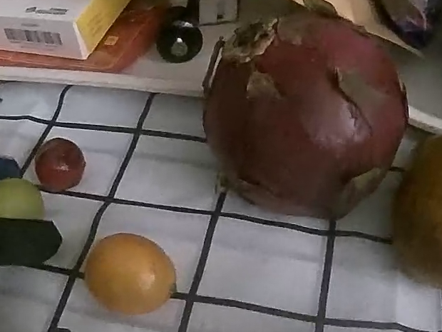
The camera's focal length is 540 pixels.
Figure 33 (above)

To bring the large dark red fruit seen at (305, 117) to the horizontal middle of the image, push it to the left.
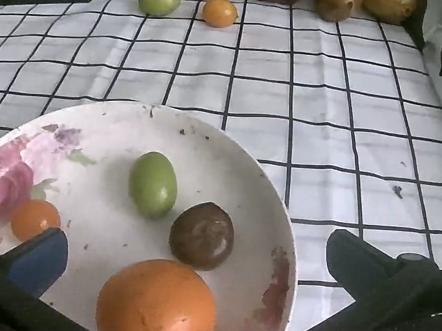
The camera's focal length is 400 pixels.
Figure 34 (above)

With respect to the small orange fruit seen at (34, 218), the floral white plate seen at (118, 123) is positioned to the right in the frame.
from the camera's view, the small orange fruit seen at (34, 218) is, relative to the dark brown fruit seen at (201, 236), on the left.
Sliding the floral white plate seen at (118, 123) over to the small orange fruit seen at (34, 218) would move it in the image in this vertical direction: down.
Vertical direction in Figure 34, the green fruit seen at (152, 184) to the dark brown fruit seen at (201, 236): down.
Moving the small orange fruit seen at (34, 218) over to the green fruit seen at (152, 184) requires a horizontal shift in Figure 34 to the right.
